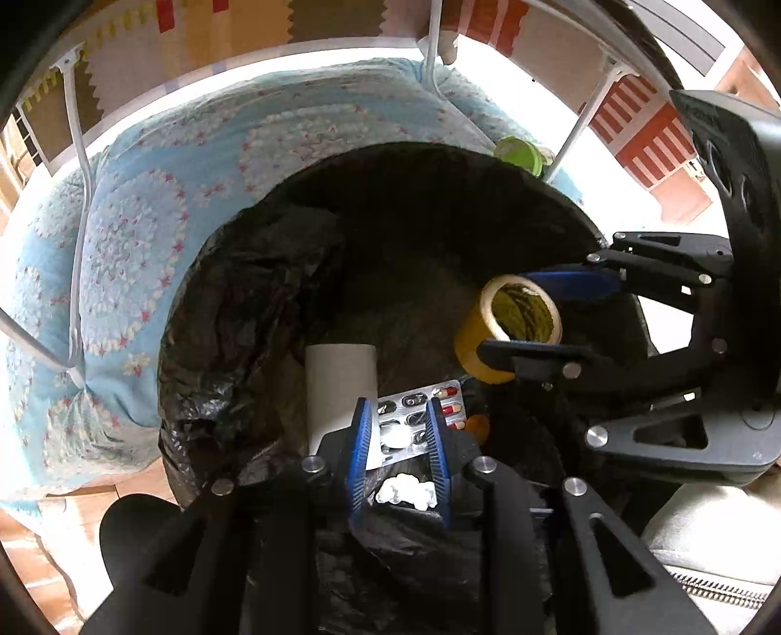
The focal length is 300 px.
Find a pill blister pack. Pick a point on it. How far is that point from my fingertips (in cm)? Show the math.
Where the fingertips would meet: at (397, 411), depth ≈ 13.1 cm
Pill blister pack: at (400, 413), depth ≈ 24.5 cm
Forward = object depth - fingertip depth = 24.5 - 13.1 = 11.4 cm
Right of the fingertips ≈ 0.2 cm
Down from the fingertips ≈ 3.2 cm
Distance = √(forward² + right² + down²) = √(11.4² + 0.2² + 3.2²) = 11.8 cm
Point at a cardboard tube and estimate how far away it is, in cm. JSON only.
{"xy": [340, 371], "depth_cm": 22.5}
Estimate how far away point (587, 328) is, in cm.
16.8
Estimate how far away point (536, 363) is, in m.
0.110
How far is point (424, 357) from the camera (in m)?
0.259
